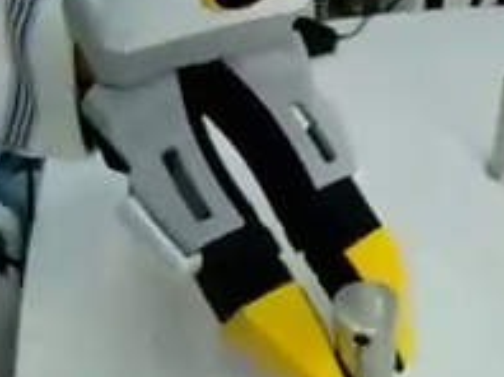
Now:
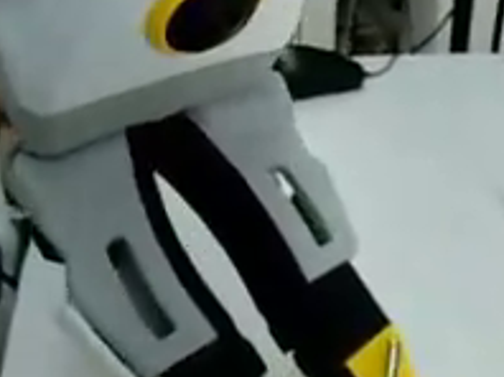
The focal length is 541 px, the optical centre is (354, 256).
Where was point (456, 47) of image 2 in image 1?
[432, 1]
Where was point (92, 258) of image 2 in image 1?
moved
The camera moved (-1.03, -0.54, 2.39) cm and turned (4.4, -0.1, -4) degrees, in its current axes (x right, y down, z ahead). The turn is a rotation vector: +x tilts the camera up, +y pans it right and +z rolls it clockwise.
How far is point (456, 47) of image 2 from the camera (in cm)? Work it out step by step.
Same point in image 1: (432, 1)
Lens distortion: too large to triangulate
Depth ~ 86.1 cm
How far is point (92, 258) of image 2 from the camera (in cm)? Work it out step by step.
Same point in image 1: it moved, so can't triangulate
Depth ~ 11.4 cm
